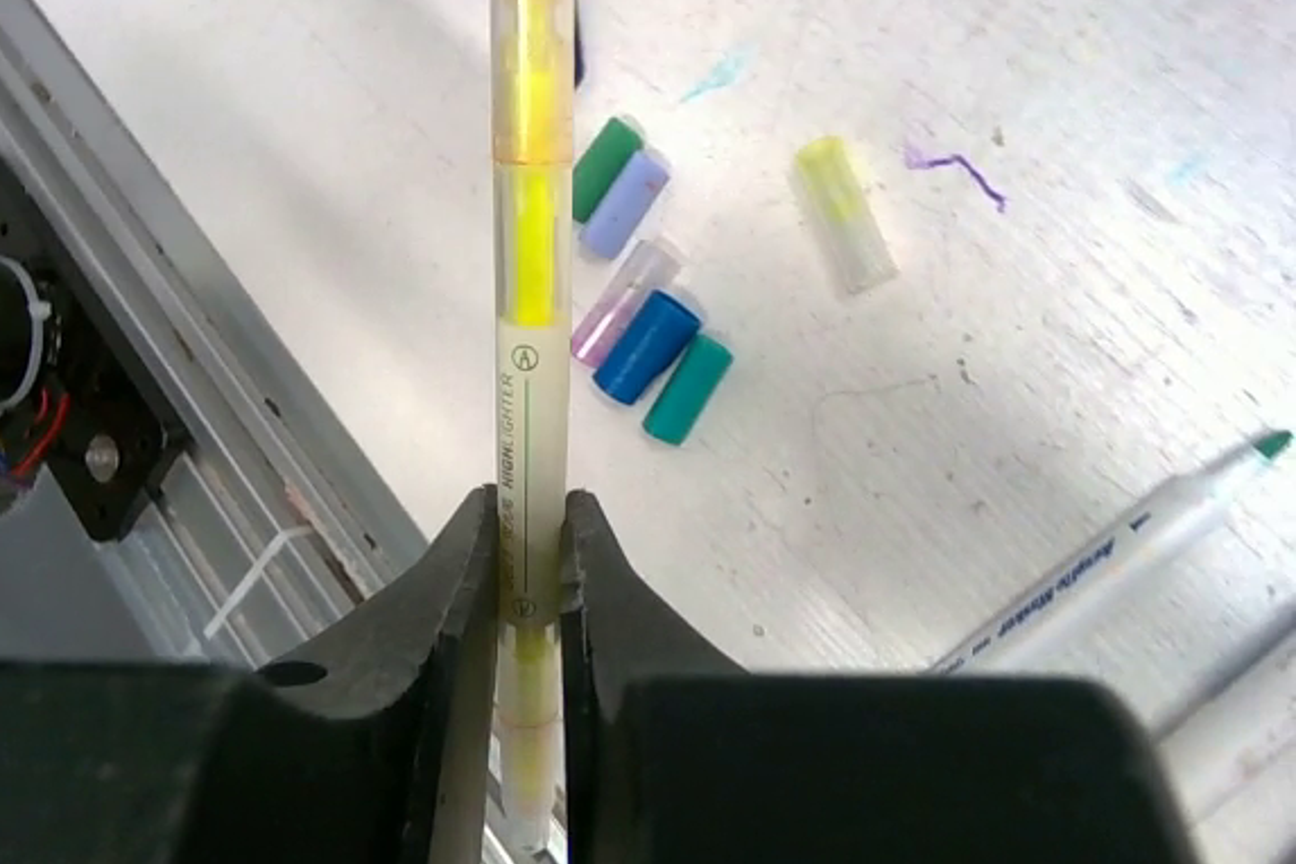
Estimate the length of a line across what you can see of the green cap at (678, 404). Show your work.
True span ≈ 3.1 cm
Edges: (658, 439), (717, 343)
Span in pixels = sqrt((717 - 658)^2 + (439 - 343)^2) = 113 px
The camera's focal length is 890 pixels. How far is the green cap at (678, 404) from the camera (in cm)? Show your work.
Depth = focal length * true span / span in pixels = 890 * 3.1 / 113 = 24.4 cm
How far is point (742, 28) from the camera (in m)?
0.244
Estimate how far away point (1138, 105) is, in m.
0.199
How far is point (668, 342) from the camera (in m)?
0.244
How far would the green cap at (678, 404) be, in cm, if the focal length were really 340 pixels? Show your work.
Depth = focal length * true span / span in pixels = 340 * 3.1 / 113 = 9.3 cm
